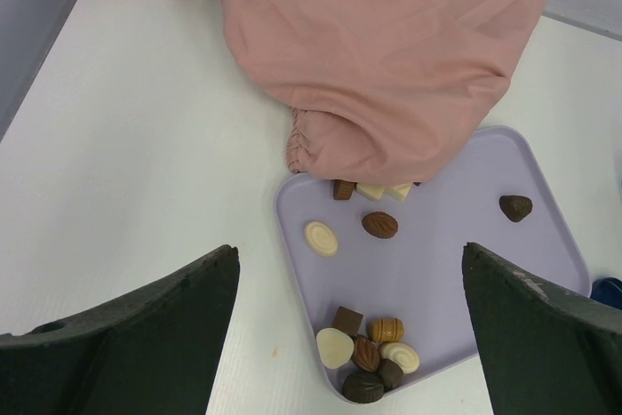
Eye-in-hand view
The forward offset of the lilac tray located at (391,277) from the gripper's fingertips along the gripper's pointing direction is 0.10m.
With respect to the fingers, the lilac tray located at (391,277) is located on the right.
